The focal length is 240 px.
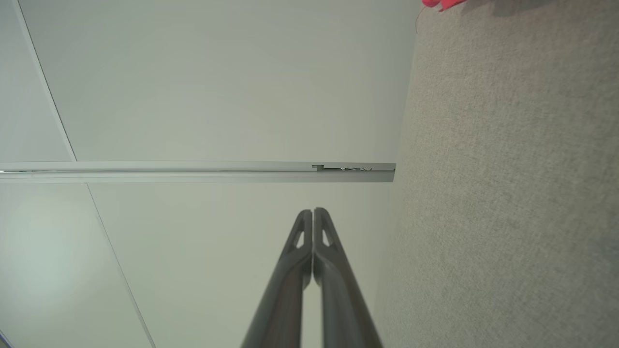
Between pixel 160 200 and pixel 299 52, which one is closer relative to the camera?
pixel 299 52

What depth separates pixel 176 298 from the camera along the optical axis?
884mm

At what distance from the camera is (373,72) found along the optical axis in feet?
1.914

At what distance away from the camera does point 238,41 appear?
56.8 cm

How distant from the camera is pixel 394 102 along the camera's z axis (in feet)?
1.998

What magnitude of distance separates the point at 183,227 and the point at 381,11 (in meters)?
0.810

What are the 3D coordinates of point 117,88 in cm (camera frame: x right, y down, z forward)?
(-50.4, -27.9, 61.4)

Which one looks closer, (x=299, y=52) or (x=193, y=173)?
(x=299, y=52)

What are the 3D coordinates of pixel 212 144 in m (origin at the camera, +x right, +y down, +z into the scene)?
(-0.271, -0.139, 0.667)

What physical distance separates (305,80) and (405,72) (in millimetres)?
245

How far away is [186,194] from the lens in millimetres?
726

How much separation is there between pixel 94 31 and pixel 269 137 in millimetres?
499

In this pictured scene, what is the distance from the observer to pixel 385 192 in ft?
2.317

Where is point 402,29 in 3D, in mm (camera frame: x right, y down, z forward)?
(218, -383, 546)

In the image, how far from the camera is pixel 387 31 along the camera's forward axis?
21.60 inches

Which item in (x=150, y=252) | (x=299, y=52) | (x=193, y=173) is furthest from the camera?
(x=150, y=252)

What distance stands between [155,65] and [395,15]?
596 millimetres

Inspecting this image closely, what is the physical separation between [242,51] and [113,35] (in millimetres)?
322

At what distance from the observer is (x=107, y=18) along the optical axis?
55.0 cm

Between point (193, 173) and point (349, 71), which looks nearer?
point (349, 71)

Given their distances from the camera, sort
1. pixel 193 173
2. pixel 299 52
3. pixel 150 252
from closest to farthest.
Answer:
1. pixel 299 52
2. pixel 193 173
3. pixel 150 252

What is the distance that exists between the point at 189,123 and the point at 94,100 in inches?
10.26

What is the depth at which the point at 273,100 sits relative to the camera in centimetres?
61.7
